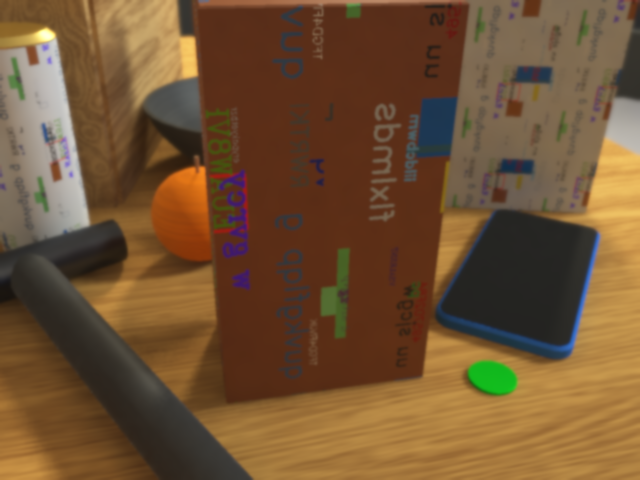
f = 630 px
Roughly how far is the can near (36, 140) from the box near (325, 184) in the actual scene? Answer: roughly 198 millimeters
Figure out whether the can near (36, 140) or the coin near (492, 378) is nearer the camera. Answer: the coin
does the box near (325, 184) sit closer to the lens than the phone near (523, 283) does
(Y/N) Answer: Y
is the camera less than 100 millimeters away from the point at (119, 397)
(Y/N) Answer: N
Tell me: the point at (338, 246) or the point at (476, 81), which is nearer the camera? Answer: the point at (338, 246)
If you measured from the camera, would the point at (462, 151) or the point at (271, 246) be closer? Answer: the point at (271, 246)
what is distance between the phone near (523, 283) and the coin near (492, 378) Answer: roughly 82 millimeters
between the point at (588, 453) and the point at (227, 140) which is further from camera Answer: the point at (588, 453)
